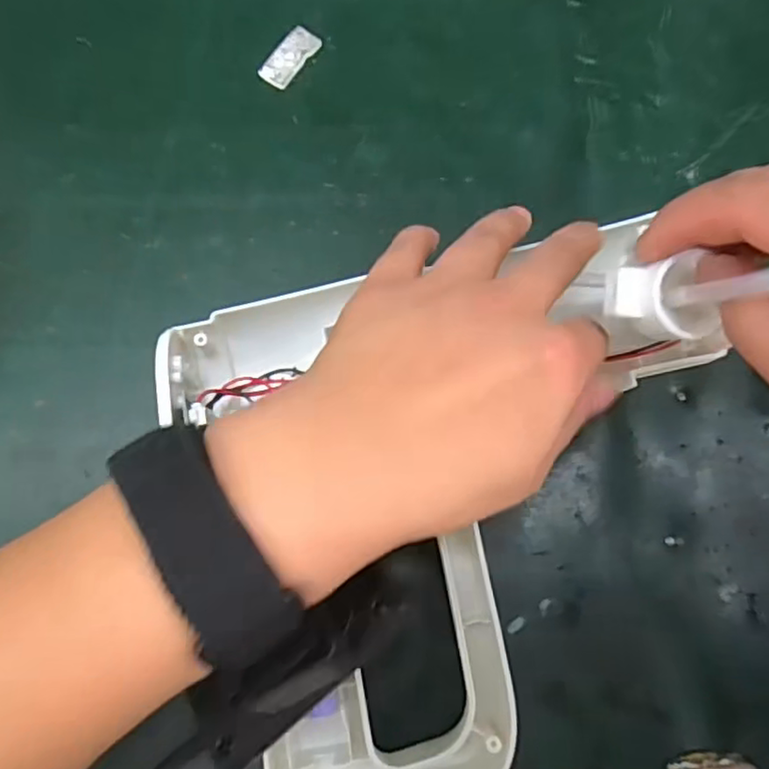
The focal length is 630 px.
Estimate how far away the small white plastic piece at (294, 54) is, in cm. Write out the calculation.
Edges: (311, 32), (267, 83)
Actual span: about 3.3 cm
Span in pixels = sqrt((311 - 267)^2 + (83 - 32)^2) = 67 px
Distance from the camera = focal length * actual span / span in pixels = 630 * 3.3 / 67 = 31.0 cm
